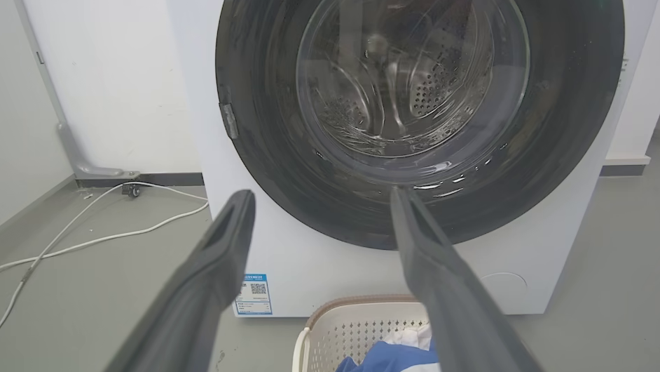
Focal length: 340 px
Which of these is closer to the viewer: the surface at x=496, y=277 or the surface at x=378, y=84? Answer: The surface at x=378, y=84
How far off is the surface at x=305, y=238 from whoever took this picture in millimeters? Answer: 578 millimetres
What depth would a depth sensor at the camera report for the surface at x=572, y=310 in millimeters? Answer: 700 millimetres
